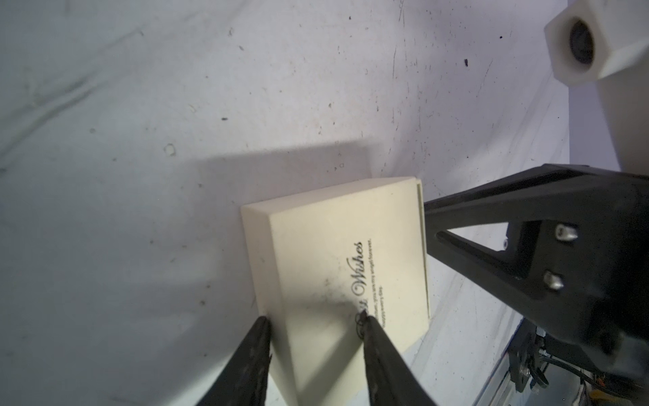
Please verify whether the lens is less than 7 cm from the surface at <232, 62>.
no
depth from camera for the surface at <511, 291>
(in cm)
12.2 cm, roughly.
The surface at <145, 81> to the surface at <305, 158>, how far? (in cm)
I get 6.8 cm.
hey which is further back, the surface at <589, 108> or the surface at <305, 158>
Probably the surface at <589, 108>.
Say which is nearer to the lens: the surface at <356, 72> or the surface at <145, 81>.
The surface at <145, 81>, it seems.
